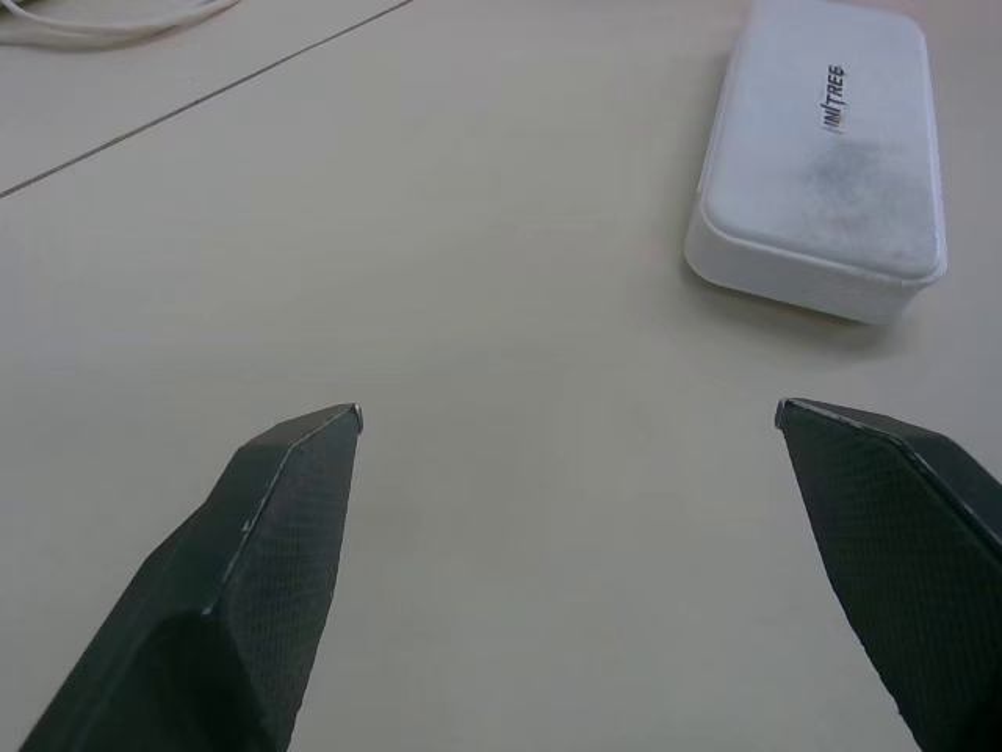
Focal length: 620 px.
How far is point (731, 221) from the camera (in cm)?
19.9
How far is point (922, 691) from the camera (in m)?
0.067
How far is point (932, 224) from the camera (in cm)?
19.7
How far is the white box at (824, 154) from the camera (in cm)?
20.7
